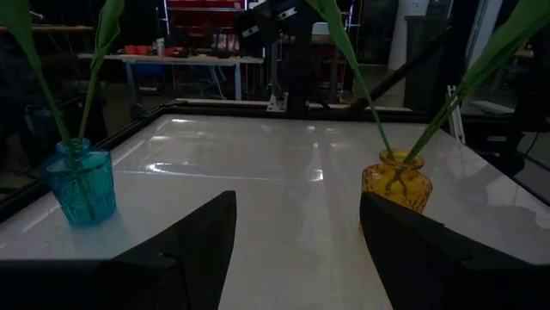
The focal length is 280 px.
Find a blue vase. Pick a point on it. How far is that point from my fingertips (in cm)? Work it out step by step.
Where the fingertips would meet: at (302, 206), depth ~ 11.0 cm
Blue vase: at (79, 168), depth ~ 31.1 cm
Ahead = object depth - fingertip depth = 31.1 - 11.0 = 20.1 cm
Right of the fingertips ~ -23.3 cm
Down from the fingertips ~ -0.8 cm
Straight-line distance = sqrt(ahead**2 + right**2 + down**2) = sqrt(20.1**2 + (-23.3)**2 + (-0.8)**2) = 30.8 cm
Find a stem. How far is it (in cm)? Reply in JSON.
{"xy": [388, 149], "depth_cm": 31.0}
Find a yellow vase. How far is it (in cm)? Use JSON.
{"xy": [394, 180], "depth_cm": 28.7}
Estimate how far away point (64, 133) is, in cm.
31.1
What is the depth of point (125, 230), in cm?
33.6
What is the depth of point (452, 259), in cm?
6.0
